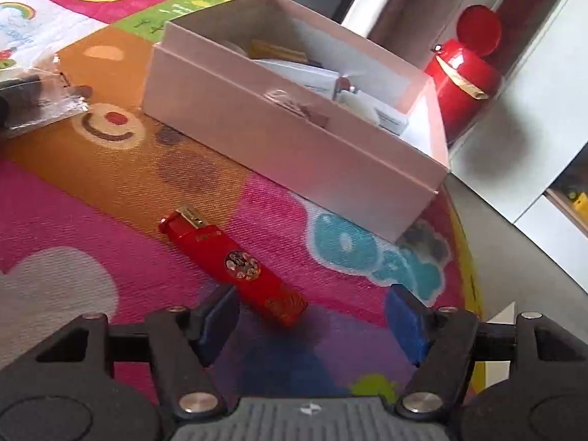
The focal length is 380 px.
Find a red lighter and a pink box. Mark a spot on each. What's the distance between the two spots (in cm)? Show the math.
Red lighter: pixel (205, 244), depth ~ 17.8 cm
Pink box: pixel (205, 90), depth ~ 21.9 cm
Offset across the image ~ 8.9 cm
Depth offset = 21.9 - 17.8 = 4.1 cm
Total distance = sqrt(offset across the image**2 + depth offset**2) = sqrt(8.9**2 + 4.1**2) = 9.8 cm
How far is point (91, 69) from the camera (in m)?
0.248
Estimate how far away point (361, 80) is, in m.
0.387
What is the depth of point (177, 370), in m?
0.066
